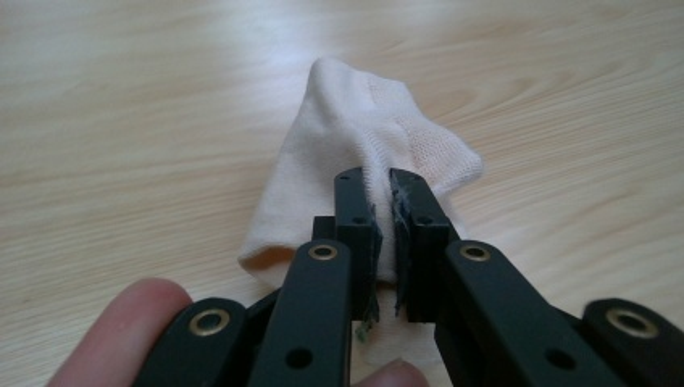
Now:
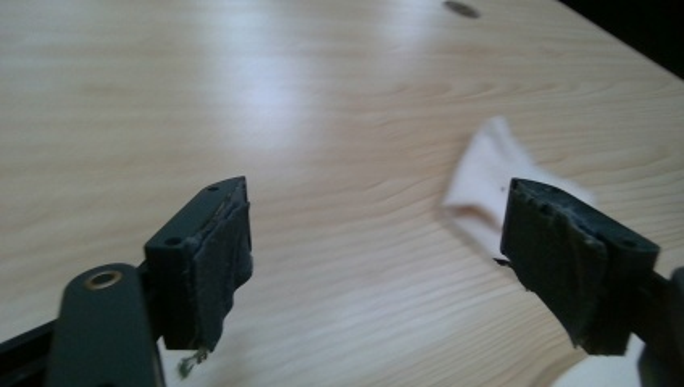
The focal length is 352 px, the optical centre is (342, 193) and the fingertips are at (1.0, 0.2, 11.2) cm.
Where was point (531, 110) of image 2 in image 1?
[586, 112]
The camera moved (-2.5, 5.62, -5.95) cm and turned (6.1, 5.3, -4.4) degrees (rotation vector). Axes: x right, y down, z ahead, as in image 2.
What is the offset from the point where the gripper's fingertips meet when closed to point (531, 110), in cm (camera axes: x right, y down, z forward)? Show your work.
Match in image 1: (586, 112)
Lens distortion: small
With the camera's turn undone = (586, 112) rotated by (-6.1, -5.3, 4.4) degrees = (541, 170)
Disparity in y = 170 - 110 = 60 px
Pixels from centre = 170 - 193 = -23 px
Depth = (focal length * move down - pixels from centre * move ahead) / disparity = (352 * 5.62 - (-23) * (-5.95)) / 60 = (1978.24 - 136.85) / 60 = 1841.39 / 60 = 30.7 cm
Right of the camera: about 16.7 cm
Down from the camera: about -7.4 cm
Offset = (right, down, depth) - fingertips = (16.7, -7.4, 30.7) - (1.0, 0.2, 11.2) = (15.7, -7.6, 19.5) cm
Between the fingers? no
